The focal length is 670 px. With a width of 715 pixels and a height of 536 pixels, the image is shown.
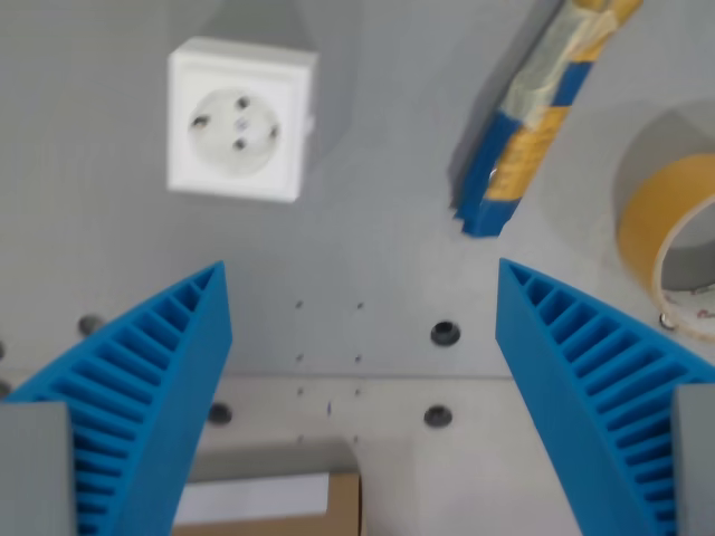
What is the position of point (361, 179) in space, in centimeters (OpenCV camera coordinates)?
(0.0, -5.3, 37.0)

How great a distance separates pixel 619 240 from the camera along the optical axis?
1.255ft

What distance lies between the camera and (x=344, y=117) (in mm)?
355

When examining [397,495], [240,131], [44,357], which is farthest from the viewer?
[397,495]

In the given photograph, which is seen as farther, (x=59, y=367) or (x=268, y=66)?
(x=268, y=66)

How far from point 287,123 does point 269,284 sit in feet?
0.389

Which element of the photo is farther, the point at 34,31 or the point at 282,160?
the point at 34,31

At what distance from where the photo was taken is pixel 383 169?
367 mm

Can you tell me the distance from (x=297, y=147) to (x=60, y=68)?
0.135 meters

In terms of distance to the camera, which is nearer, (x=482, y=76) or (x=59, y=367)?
(x=59, y=367)

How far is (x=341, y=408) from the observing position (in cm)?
43.2

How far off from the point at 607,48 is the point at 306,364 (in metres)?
0.244

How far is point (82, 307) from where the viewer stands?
1.323 ft

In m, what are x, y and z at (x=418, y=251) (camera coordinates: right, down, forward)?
(0.033, -0.013, 0.388)

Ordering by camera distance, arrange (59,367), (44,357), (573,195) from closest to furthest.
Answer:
(59,367)
(573,195)
(44,357)

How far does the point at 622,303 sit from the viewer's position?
403mm

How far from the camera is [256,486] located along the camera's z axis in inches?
17.45

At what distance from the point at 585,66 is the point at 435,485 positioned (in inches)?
11.12

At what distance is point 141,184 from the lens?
1.217ft

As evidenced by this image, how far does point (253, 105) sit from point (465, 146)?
11.6 centimetres

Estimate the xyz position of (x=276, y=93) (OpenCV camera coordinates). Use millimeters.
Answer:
(-38, -81, 301)

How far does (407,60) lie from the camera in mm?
344
